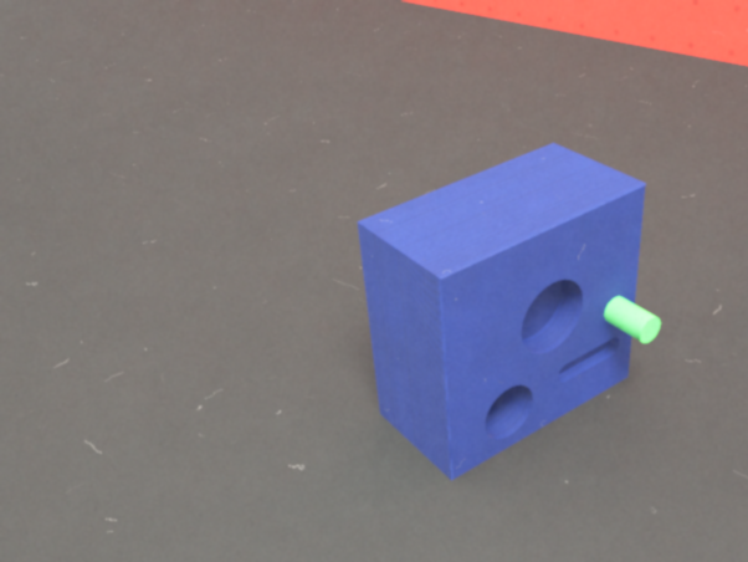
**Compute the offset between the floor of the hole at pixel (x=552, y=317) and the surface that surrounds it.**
About 11 millimetres.

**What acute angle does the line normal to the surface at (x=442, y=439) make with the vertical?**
About 90°.

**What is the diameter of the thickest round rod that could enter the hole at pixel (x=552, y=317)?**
About 29 millimetres.

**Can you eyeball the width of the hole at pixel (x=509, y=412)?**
About 22 millimetres.

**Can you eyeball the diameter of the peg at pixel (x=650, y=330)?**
About 10 millimetres.

